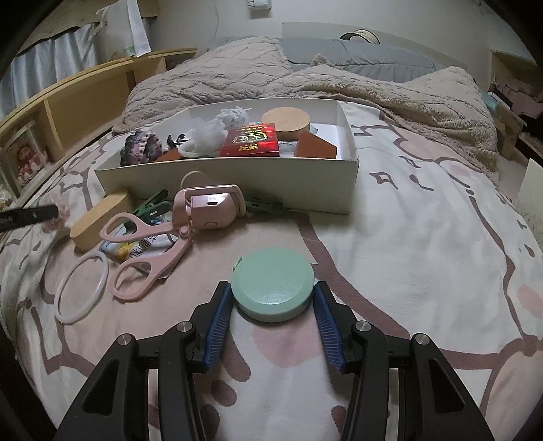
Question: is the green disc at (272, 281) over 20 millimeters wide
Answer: yes

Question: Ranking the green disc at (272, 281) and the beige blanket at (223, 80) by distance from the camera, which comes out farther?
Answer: the beige blanket

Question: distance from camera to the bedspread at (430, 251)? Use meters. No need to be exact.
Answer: roughly 0.13 meters

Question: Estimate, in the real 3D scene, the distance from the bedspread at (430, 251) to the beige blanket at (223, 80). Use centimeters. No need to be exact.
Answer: roughly 73 centimeters

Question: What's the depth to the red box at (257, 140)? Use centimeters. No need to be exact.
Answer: roughly 19 centimeters

